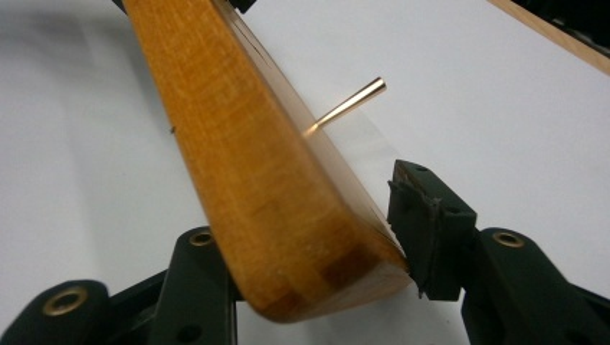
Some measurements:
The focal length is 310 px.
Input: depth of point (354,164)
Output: Around 18.3 centimetres.
